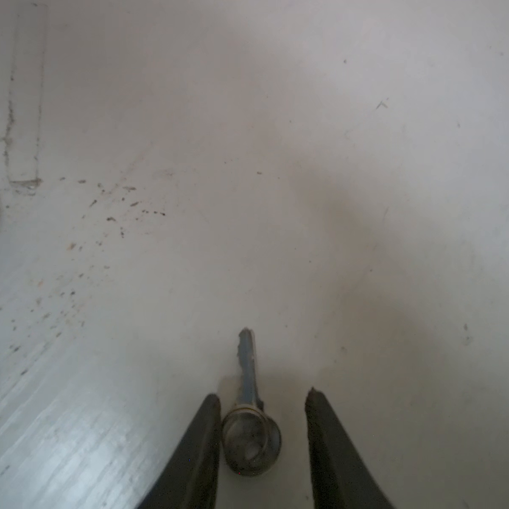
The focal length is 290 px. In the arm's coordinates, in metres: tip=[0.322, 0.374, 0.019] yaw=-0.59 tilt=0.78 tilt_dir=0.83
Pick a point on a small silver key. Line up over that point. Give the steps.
Small silver key: pixel (249, 423)
Where the gripper would land: (259, 407)
Offset right in the picture ≈ -0.004 m
Offset up in the picture ≈ -0.005 m
Picture right, in the arm's axes = (cos(yaw), sin(yaw)) = (cos(-0.59), sin(-0.59)) = (0.831, -0.556)
Picture up, in the arm's axes = (-sin(yaw), cos(yaw)) = (0.556, 0.831)
Move = offset right * picture right + offset up * picture up = -0.004 * (0.831, -0.556) + (-0.005) * (0.556, 0.831) = (-0.006, -0.002) m
Goal = tip + move = (0.322, 0.374) + (-0.006, -0.002) = (0.316, 0.372) m
Distance to move = sqrt((-0.006)^2 + (-0.002)^2) = 0.006 m
Already lined up (within 0.02 m)? 0.006 < 0.02, so yes
